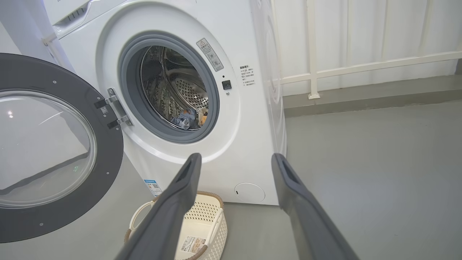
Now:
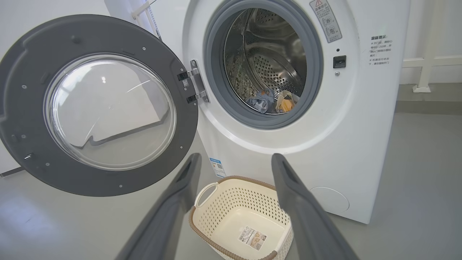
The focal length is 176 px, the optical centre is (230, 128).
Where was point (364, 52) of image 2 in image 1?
[238, 77]
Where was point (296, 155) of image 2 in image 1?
[216, 161]
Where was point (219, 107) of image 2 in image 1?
[143, 129]
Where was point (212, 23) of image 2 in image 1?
[123, 56]
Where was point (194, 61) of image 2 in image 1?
[111, 89]
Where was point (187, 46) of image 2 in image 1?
[102, 75]
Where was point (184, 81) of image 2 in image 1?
[103, 108]
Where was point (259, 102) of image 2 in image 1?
[182, 120]
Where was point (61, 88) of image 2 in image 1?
out of view
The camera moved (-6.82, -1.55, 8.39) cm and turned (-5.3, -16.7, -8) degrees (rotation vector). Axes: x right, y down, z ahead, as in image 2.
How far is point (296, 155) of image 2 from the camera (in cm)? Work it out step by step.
In image 1: (216, 161)
Lens distortion: small
Corrected for the turn = (216, 161) rotated by (5.3, 16.7, 8) degrees = (264, 146)
Disparity in x = 264 - 296 = -32 px
Pixels from centre = 264 - 230 = 34 px
Depth = (focal length * move right - pixels from centre * move ahead) / disparity = (176 * (-6.82) - 34 * 8.39) / (-32) = (-1200.32 - 285.26) / (-32) = -1485.58 / (-32) = 46.4 cm
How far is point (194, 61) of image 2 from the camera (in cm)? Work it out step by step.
In image 1: (111, 89)
Lens distortion: small
Corrected for the turn = (111, 89) rotated by (5.3, 16.7, 8) degrees = (179, 66)
Disparity in x = 179 - 194 = -15 px
Pixels from centre = 179 - 230 = -51 px
Depth = (focal length * move right - pixels from centre * move ahead) / disparity = (176 * (-6.82) - (-51) * 8.39) / (-15) = (-1200.32 - (-427.89)) / (-15) = -772.43 / (-15) = 51.5 cm
